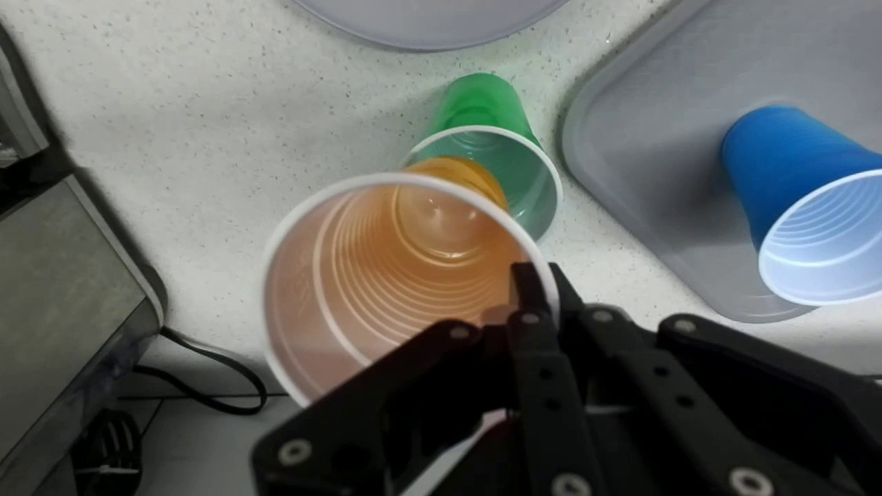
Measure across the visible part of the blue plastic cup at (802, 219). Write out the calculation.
Physical span ≈ 12.5 cm
Endpoints: (802, 111), (802, 304)
Apparent span = 304 - 111 = 193 px
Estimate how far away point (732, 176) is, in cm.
35.0
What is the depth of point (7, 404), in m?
0.35
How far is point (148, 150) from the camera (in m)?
0.42
